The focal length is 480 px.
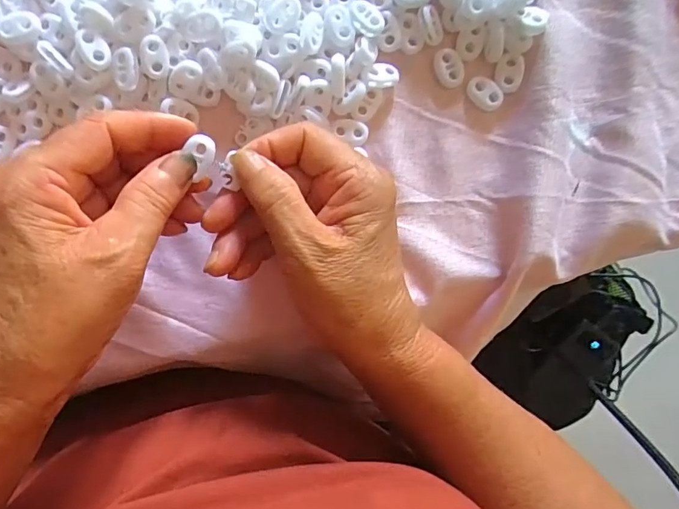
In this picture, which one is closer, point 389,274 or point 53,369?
point 53,369

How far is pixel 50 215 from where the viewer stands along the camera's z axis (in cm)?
18.0

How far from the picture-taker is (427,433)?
25.0 cm

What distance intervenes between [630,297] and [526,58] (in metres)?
0.44

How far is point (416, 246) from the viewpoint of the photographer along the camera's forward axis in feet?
0.95

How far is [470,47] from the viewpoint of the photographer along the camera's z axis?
0.932 ft

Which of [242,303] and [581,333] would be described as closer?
[242,303]

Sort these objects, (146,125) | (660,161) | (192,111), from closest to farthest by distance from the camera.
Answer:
(146,125) → (192,111) → (660,161)

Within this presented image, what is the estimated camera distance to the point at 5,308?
0.17 metres

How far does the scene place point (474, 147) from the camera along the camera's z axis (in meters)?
0.29

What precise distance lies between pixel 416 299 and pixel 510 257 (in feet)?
0.19

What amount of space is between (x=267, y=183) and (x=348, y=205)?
0.127 ft

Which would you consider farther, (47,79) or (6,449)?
(47,79)

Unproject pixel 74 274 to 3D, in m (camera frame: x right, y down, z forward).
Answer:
(-0.101, 0.008, 0.176)

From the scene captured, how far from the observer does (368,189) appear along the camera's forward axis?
0.731ft

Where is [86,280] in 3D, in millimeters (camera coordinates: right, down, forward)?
(-97, 10, 177)

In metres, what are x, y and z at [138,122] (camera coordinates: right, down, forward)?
(-0.089, -0.058, 0.205)

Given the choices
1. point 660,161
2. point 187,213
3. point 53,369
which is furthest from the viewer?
point 660,161

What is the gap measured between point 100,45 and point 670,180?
1.098 ft

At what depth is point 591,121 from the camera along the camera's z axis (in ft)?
0.97

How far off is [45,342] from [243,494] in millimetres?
110

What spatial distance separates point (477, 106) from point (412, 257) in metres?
0.10

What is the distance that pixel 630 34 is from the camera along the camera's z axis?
11.38 inches
